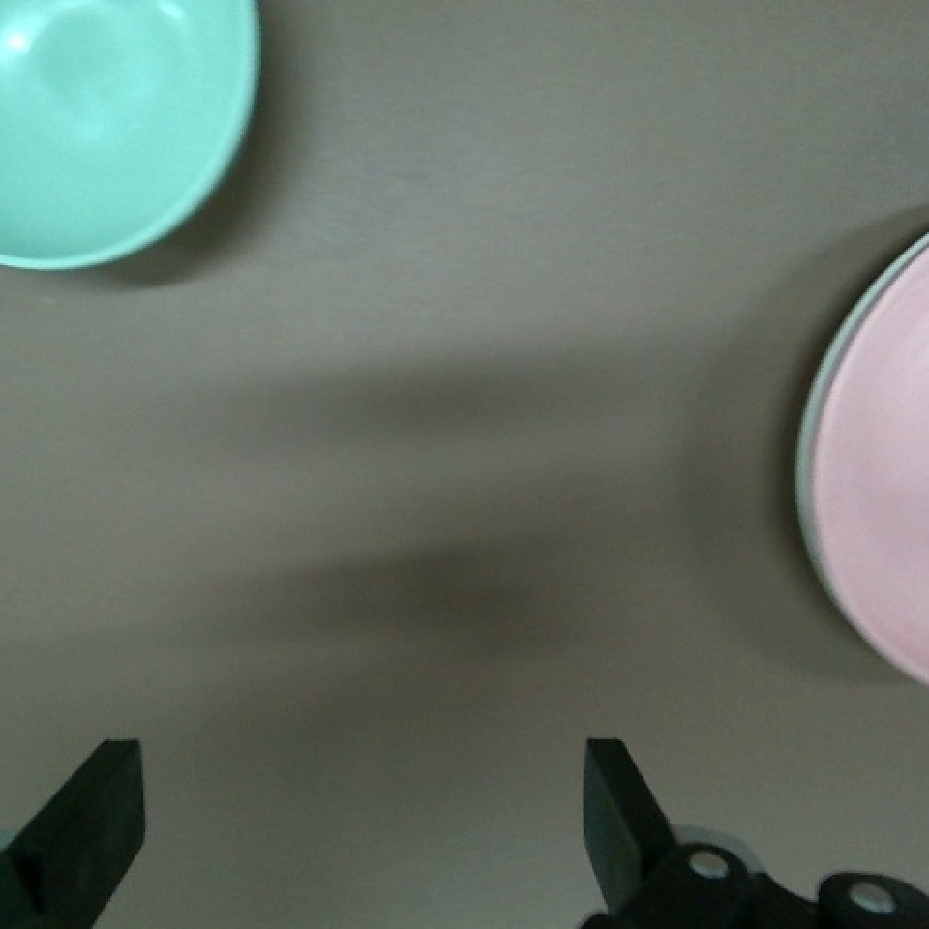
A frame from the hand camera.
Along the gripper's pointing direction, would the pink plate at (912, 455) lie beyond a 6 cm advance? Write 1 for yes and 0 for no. 1
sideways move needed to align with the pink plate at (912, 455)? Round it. 8 in to the right to line up with the pink plate at (912, 455).
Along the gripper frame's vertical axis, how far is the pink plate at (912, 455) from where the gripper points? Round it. The up/down offset of the pink plate at (912, 455) from the tool axis, in the tool frame, is 2 in up.
